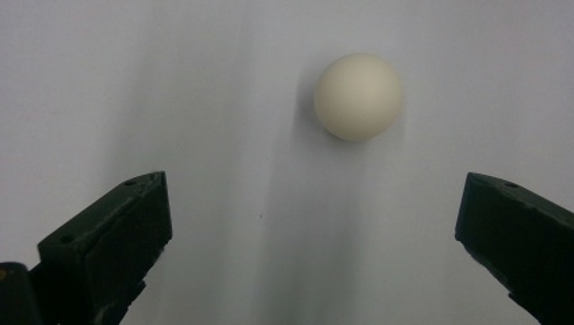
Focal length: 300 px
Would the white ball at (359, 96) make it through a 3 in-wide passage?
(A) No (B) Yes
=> B
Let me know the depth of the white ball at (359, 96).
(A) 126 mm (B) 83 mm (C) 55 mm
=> A
